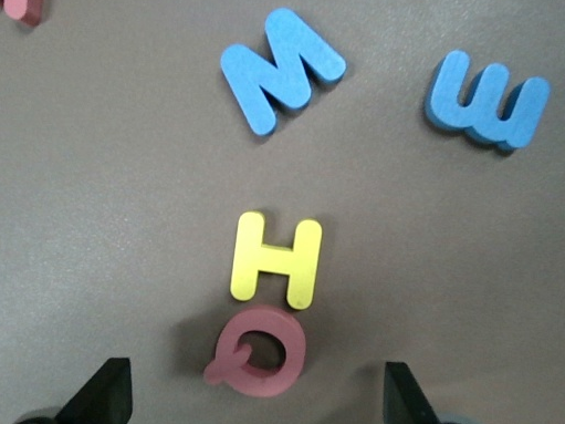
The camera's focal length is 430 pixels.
Query: I need to know whether the pink letter at x=229, y=368 is less than 40 mm from the hand's fingertips.
Result: yes
